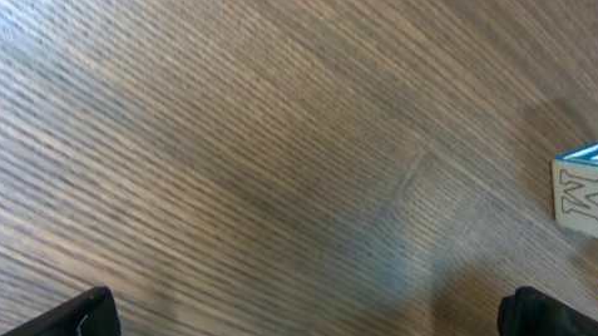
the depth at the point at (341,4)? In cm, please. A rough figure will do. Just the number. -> 13
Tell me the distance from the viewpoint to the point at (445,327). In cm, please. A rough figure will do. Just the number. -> 17
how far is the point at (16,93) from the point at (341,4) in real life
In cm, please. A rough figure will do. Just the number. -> 10
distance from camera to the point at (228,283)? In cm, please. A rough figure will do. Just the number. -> 14
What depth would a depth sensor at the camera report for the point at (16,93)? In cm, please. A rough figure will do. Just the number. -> 11
